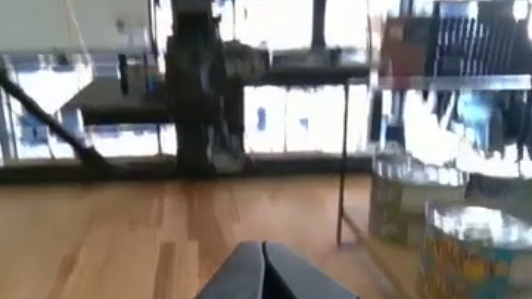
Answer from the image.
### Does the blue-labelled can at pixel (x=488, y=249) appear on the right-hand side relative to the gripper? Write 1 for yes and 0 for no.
1

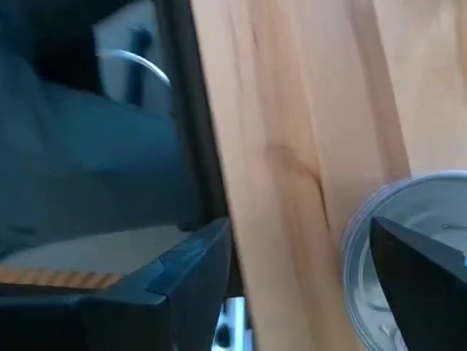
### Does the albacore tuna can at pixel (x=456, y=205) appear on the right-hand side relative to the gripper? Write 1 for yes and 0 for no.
1

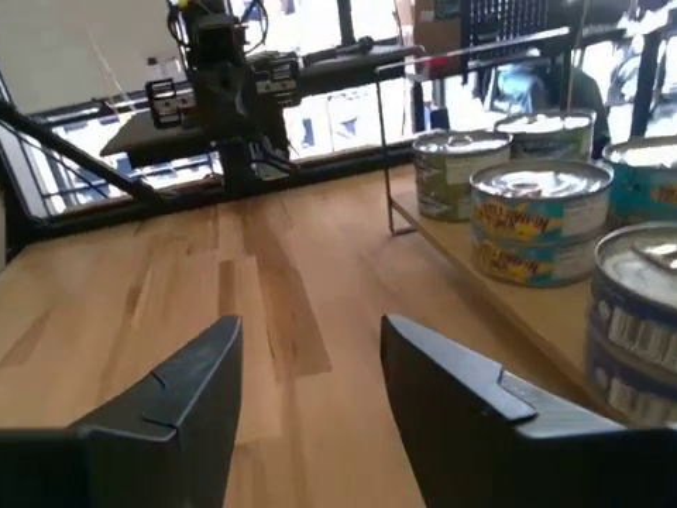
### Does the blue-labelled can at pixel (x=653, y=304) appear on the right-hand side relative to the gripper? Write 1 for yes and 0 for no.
1

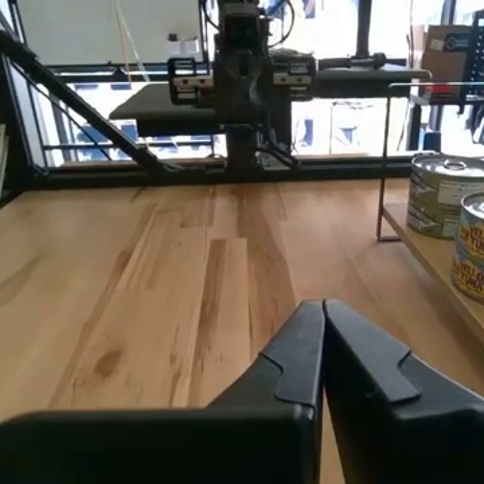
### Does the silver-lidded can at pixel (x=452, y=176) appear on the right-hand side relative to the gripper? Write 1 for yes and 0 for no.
1

